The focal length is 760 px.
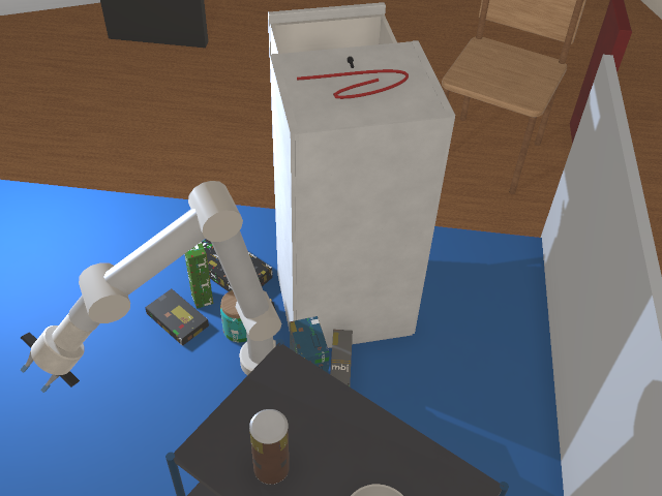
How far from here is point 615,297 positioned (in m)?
1.297

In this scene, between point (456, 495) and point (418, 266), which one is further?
point (418, 266)

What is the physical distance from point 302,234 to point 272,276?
446 mm

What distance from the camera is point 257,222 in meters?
1.947

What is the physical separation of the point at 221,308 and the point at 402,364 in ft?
1.355

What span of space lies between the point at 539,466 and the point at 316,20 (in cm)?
99.4

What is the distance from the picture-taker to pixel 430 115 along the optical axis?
1.267 meters

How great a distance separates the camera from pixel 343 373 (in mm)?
1552

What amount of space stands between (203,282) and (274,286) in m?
0.186

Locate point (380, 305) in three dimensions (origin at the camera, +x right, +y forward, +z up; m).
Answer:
(0.104, 1.616, -0.122)

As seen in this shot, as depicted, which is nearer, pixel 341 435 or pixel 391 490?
pixel 391 490

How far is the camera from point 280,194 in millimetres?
1506

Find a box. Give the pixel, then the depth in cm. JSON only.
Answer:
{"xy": [177, 316], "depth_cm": 170.9}

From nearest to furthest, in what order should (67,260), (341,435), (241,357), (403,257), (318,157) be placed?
(341,435) → (318,157) → (403,257) → (241,357) → (67,260)

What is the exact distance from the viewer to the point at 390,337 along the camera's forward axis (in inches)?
67.48

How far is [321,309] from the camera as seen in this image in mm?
1584

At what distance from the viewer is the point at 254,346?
1.577 m

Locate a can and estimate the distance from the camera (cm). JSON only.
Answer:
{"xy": [270, 445], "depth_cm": 103.8}

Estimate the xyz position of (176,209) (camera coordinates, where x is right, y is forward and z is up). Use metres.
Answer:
(-0.400, 1.971, 0.100)
